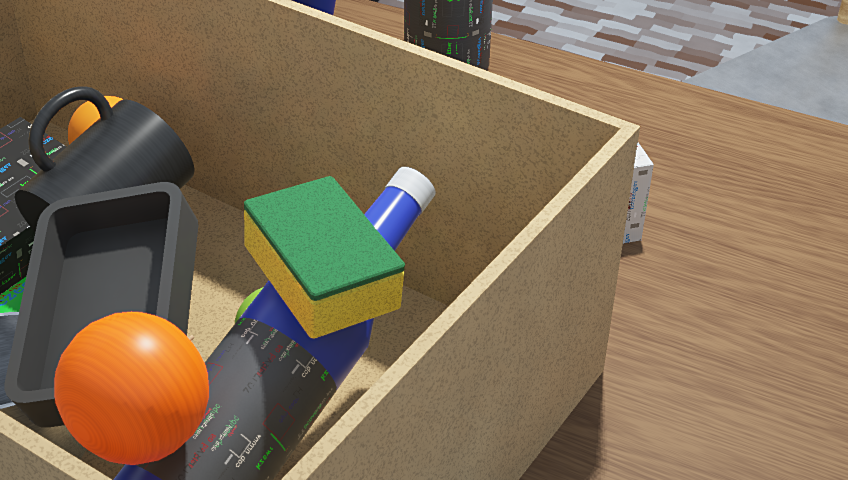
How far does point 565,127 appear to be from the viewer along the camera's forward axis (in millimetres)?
804

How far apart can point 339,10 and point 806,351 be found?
637 millimetres

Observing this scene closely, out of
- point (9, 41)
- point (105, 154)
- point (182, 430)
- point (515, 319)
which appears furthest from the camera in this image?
point (9, 41)

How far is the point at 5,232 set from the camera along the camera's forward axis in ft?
3.096

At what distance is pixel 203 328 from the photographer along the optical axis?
3.104 feet

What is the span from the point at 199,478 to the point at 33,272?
19.0cm

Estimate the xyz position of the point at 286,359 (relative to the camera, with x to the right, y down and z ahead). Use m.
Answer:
(-0.082, 0.071, 0.734)

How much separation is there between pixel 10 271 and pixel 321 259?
35.7 cm

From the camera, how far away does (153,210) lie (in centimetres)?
82.5

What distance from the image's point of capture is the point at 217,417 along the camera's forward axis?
0.715 m

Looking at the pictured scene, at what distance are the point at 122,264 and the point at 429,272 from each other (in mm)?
249

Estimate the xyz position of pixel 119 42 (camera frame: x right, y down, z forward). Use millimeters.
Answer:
(-253, -164, 1027)

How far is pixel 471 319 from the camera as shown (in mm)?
660

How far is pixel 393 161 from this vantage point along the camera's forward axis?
36.02 inches

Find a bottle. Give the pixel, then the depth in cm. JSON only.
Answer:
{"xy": [278, 371], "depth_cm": 73.1}

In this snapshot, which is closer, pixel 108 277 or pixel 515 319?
pixel 515 319

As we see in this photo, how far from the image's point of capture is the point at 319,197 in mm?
762

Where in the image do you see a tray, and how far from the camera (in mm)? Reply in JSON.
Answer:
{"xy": [98, 279], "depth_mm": 812}

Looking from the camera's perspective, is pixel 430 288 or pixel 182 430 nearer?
pixel 182 430
